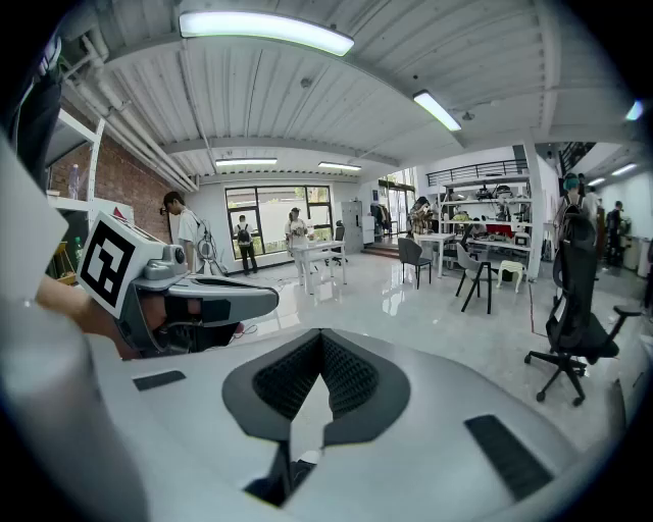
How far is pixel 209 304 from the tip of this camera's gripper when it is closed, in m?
0.09

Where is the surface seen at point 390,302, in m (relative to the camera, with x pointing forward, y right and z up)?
(1.990, 0.907, -0.631)

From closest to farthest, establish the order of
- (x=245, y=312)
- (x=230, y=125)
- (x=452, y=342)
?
(x=245, y=312) → (x=452, y=342) → (x=230, y=125)

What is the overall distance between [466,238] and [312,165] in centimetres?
419.6

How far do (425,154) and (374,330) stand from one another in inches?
172.17

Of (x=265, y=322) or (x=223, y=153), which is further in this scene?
(x=223, y=153)

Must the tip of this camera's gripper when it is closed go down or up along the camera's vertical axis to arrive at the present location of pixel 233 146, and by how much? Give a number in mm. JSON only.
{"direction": "up", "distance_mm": 1936}

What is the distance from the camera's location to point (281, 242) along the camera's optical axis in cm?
491.6

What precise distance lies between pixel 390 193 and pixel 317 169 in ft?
9.62

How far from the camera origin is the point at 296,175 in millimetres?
4429

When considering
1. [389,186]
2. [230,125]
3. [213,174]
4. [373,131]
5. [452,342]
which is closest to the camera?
[452,342]

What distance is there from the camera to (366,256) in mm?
4868

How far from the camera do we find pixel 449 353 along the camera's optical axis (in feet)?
3.18

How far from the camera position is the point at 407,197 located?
544.5 centimetres

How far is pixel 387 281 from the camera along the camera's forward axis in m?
2.69

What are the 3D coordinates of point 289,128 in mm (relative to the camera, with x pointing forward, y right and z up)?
(2169, -605, 2196)

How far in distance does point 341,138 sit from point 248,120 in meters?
1.80

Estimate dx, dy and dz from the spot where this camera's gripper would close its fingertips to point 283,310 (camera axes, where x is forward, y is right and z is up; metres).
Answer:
(1.983, -0.583, -0.713)

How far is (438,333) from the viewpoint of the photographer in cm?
122.4

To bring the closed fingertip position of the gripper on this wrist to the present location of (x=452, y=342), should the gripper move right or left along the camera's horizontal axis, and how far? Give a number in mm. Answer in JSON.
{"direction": "right", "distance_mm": 1187}

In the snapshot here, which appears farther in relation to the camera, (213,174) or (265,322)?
(213,174)

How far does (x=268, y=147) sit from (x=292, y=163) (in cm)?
152.0

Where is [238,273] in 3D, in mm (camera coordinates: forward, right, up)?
(4143, -2514, -498)

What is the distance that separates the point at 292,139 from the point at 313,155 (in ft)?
3.23

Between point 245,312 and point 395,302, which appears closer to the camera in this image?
point 245,312

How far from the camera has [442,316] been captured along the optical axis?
1.46 m

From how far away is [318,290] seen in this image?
269.5 cm
